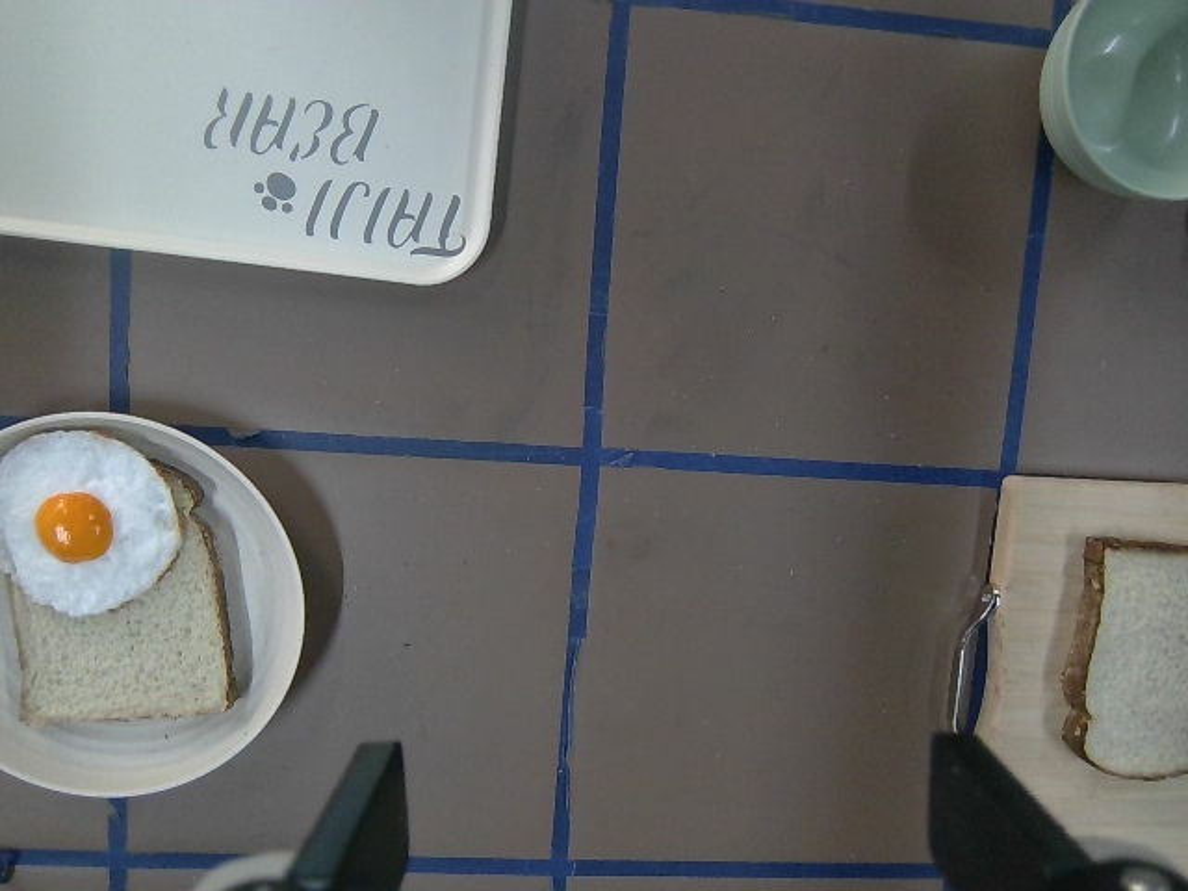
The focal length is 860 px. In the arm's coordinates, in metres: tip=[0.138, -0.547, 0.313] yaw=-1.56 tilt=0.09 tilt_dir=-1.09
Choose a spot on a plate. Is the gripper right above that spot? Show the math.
Plate: at (117, 760)
Going straight down, the gripper lands at: (578, 522)
Gap right in the image ≈ -0.248 m
Gap up in the image ≈ -0.120 m
Image right, in the arm's axes = (cos(yaw), sin(yaw)) = (cos(-1.56), sin(-1.56)) = (0.011, -1.000)
Image up, in the arm's axes = (-sin(yaw), cos(yaw)) = (1.000, 0.011)
Move = gap right · image right + gap up · image up = -0.248 · (0.011, -1.000) + (-0.120) · (1.000, 0.011) = (-0.123, 0.247) m
New position = tip + move = (0.138, -0.547) + (-0.123, 0.247) = (0.015, -0.300) m
Length of the move = √((-0.123)² + 0.247²) = 0.276 m
Lined up (within 0.02 m)? 0.276 ≥ 0.02, so no
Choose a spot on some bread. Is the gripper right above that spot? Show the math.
Bread: at (1127, 658)
Going straight down, the gripper lands at: (578, 522)
Gap right in the image ≈ 0.309 m
Gap up in the image ≈ -0.086 m
Image right, in the arm's axes = (cos(yaw), sin(yaw)) = (cos(-1.56), sin(-1.56)) = (0.011, -1.000)
Image up, in the arm's axes = (-sin(yaw), cos(yaw)) = (1.000, 0.011)
Move = gap right · image right + gap up · image up = 0.309 · (0.011, -1.000) + (-0.086) · (1.000, 0.011) = (-0.083, -0.310) m
New position = tip + move = (0.138, -0.547) + (-0.083, -0.310) = (0.055, -0.857) m
Length of the move = √((-0.083)² + (-0.310)²) = 0.321 m
Lined up (within 0.02 m)? 0.321 ≥ 0.02, so no
